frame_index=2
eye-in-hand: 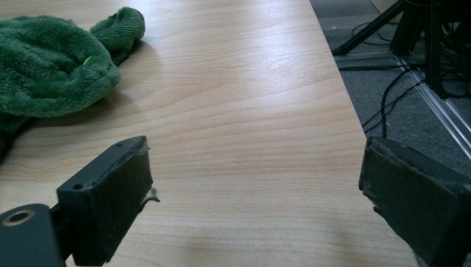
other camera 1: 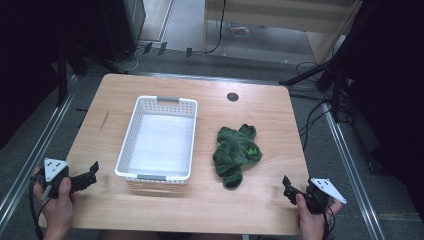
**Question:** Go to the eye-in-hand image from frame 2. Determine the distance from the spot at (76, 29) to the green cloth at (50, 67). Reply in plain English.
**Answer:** A straight line from the spot at (76, 29) to the green cloth at (50, 67) would be 3.5 centimetres long.

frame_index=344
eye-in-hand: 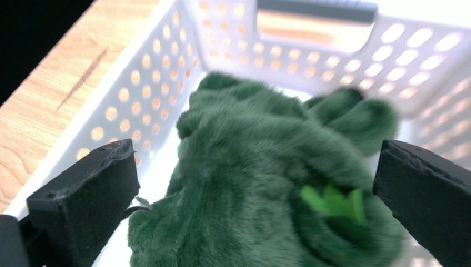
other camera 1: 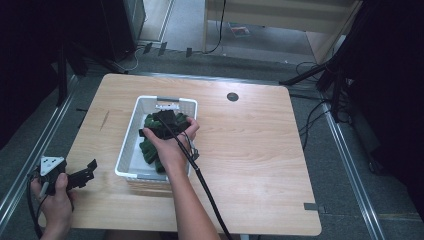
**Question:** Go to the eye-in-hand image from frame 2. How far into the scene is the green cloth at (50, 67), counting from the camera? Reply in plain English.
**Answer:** Along the camera's viewing axis, the green cloth at (50, 67) is 18.2 centimetres out.

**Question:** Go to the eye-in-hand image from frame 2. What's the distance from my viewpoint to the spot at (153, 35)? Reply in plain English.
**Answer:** From the lens, the spot at (153, 35) is about 26.6 centimetres away.

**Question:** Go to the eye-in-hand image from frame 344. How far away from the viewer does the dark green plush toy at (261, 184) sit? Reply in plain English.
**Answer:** The camera is separated from the dark green plush toy at (261, 184) by 13.1 centimetres.

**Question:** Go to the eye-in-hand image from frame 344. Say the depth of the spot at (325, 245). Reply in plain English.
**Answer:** The distance between the lens and the spot at (325, 245) is 12.3 centimetres.

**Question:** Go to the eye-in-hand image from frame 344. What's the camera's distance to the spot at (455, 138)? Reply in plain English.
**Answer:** The spot at (455, 138) sits 14.2 centimetres from the camera.

